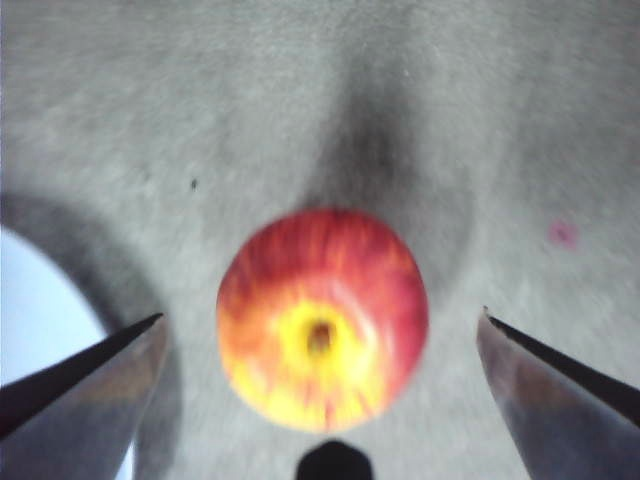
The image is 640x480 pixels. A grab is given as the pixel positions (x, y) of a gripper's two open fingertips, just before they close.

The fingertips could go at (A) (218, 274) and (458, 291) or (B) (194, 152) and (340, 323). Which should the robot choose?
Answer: A

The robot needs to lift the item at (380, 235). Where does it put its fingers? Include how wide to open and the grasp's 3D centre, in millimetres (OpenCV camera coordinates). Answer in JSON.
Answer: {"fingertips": [[240, 225], [426, 390]], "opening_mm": 90, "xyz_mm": [1, 24, 164]}

